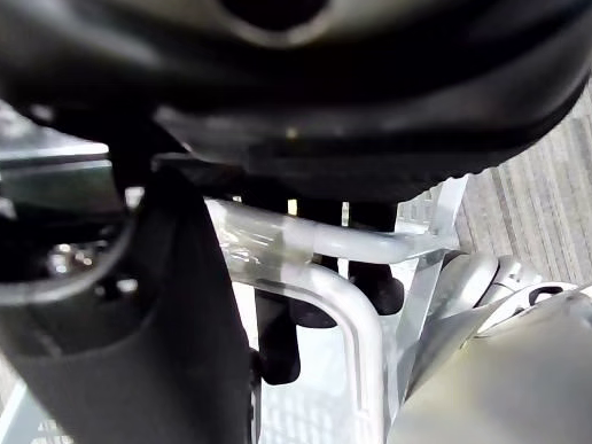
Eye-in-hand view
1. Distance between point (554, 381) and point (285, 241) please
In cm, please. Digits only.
9.7
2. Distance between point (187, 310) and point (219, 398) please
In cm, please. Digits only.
2.3
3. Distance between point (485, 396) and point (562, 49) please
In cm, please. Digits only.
11.0
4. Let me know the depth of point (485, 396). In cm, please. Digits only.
11.1
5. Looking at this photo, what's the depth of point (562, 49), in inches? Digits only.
1.9
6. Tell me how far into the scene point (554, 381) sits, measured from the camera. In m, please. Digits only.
0.100
